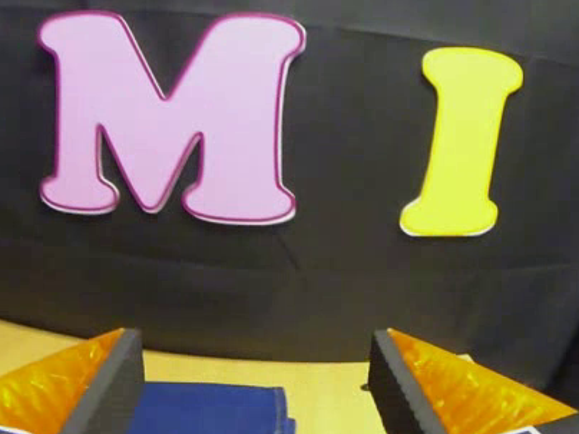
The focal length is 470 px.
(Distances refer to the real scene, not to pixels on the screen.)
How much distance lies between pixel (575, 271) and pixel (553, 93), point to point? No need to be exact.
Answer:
Around 362 mm, point to point.
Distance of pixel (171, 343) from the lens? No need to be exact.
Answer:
I'd estimate 752 mm.
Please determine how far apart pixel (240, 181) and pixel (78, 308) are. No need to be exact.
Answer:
approx 387 mm
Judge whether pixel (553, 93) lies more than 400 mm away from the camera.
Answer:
yes
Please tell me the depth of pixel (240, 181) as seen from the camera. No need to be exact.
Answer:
Its depth is about 600 mm.
